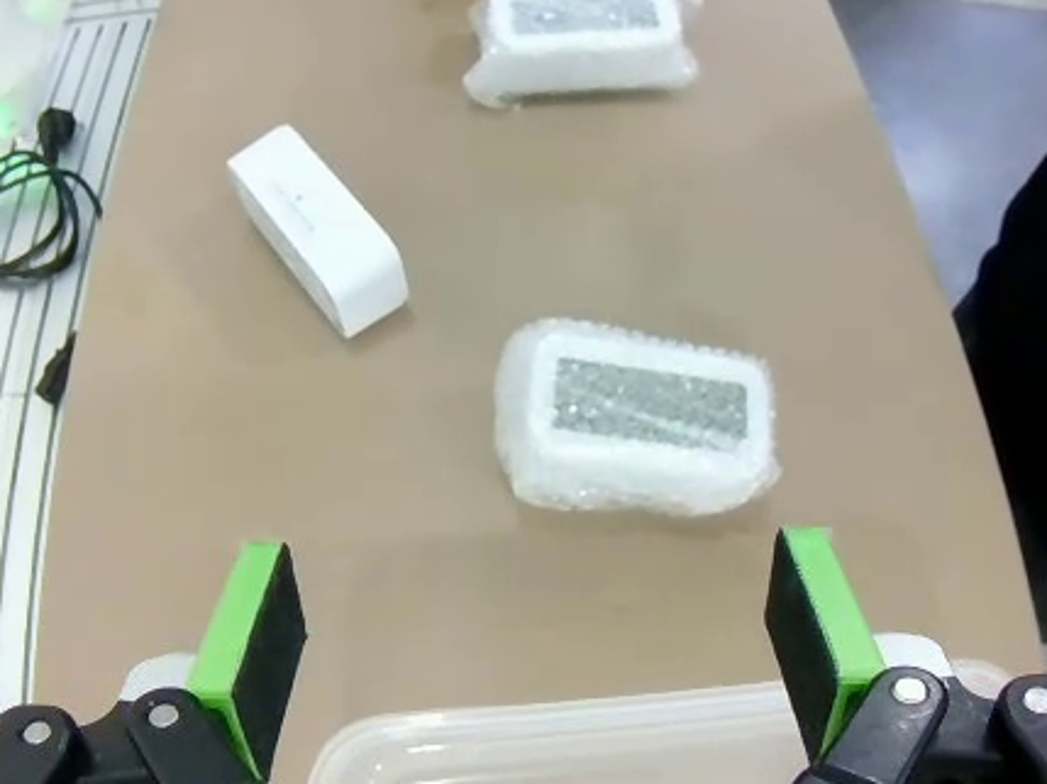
how long is the bubble-wrapped white block seen at (613, 416) actually, not in the image
=> 5.9 inches, roughly.
Hey, how wide's the bubble-wrapped white block seen at (613, 416)?
=> Probably around 3.6 inches.
depth from camera for the bubble-wrapped white block seen at (613, 416)
=> It's about 18.0 inches away.
